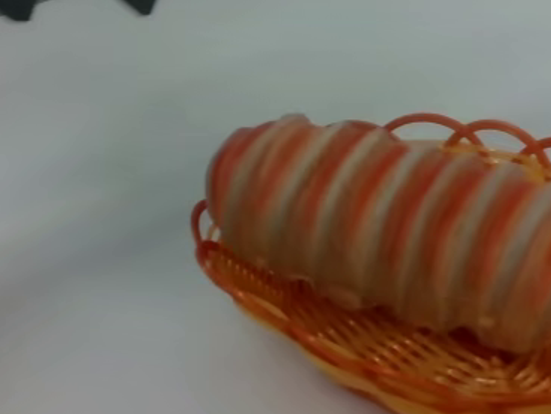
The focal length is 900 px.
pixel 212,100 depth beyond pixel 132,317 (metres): 0.19
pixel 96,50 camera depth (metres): 0.73
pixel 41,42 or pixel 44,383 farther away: pixel 41,42
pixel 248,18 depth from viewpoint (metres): 0.72
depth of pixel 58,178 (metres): 0.54
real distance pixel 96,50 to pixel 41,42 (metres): 0.07
